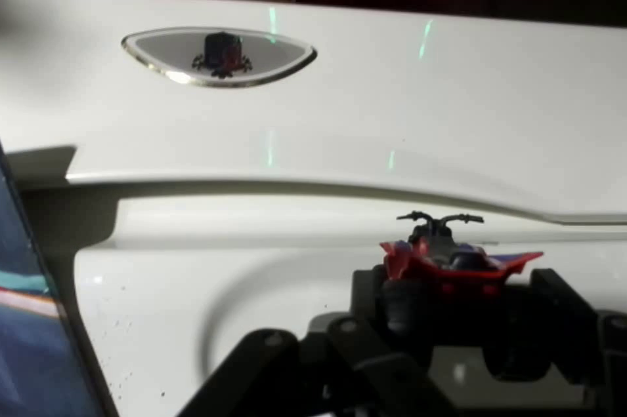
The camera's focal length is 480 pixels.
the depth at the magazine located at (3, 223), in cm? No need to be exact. 19 centimetres
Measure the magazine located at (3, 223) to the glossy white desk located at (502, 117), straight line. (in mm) 235 millimetres
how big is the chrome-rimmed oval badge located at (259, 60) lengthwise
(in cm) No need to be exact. 9 centimetres
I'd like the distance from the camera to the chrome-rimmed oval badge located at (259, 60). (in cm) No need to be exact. 25 centimetres
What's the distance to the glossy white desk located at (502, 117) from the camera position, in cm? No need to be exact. 26 centimetres
